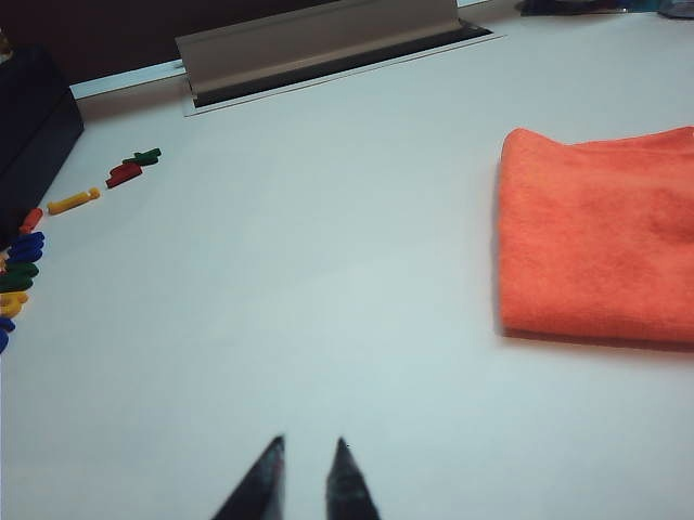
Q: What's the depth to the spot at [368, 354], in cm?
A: 25.0cm
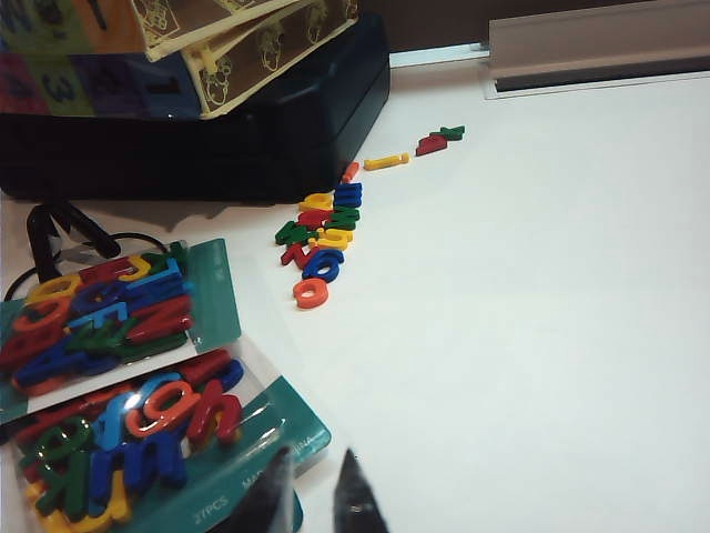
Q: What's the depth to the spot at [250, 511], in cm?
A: 7.9cm
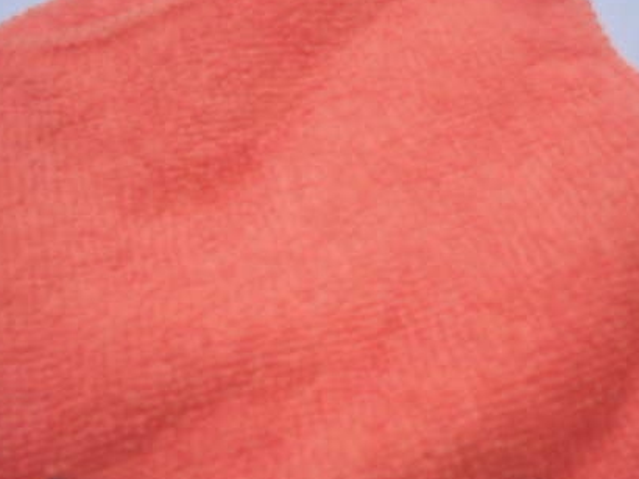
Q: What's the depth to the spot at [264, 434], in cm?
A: 10.3cm
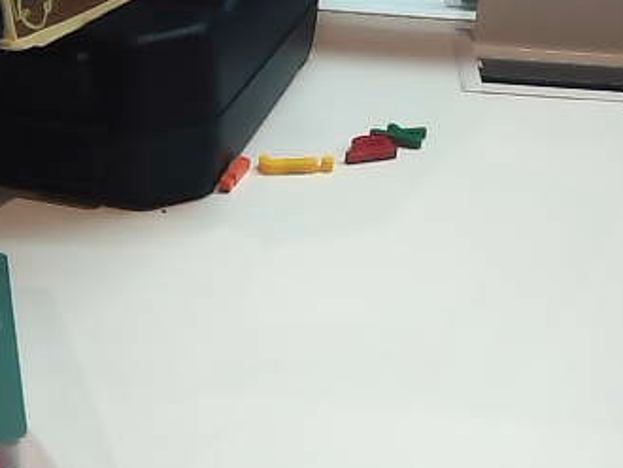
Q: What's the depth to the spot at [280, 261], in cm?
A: 39.4cm
